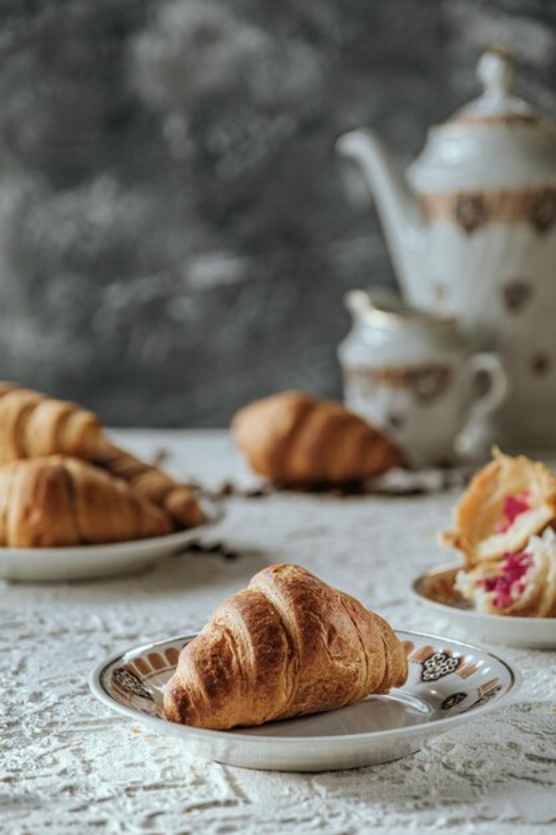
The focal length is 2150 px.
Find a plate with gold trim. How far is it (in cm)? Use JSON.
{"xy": [326, 734], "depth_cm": 78.8}
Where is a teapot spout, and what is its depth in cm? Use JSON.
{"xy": [392, 210], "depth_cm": 145.5}
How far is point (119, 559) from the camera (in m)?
1.03
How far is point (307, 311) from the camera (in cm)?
182.3
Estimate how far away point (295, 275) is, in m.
1.82
